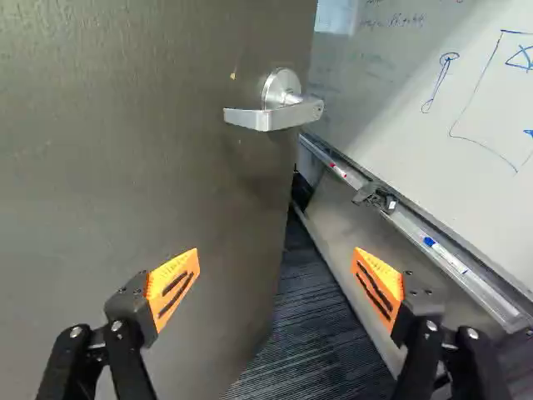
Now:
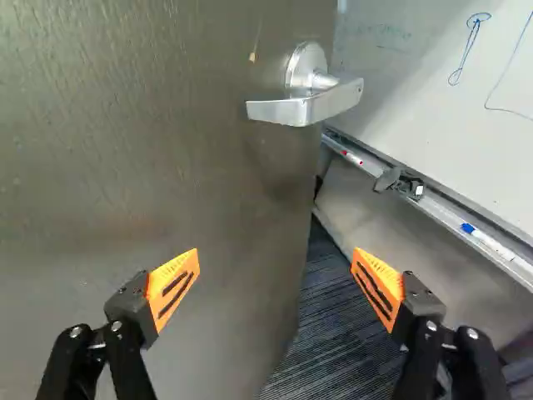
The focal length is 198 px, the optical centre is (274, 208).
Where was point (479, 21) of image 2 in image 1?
[449, 59]
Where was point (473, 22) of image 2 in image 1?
[444, 60]
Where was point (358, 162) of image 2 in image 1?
[343, 174]
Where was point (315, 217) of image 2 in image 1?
[301, 224]
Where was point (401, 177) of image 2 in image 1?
[377, 192]
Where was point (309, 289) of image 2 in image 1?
[289, 293]
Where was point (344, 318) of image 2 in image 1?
[319, 324]
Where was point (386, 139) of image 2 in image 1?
[368, 155]
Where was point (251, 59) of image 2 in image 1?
[232, 77]
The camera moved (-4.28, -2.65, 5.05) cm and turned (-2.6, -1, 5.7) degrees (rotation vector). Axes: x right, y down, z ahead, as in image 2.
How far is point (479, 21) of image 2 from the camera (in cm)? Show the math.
Match in image 1: (449, 59)
Lens distortion: too large to triangulate
Depth by eye ≈ 41.0 cm
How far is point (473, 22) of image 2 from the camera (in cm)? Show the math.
Match in image 1: (444, 60)
Lens distortion: too large to triangulate
Depth by eye ≈ 42.1 cm
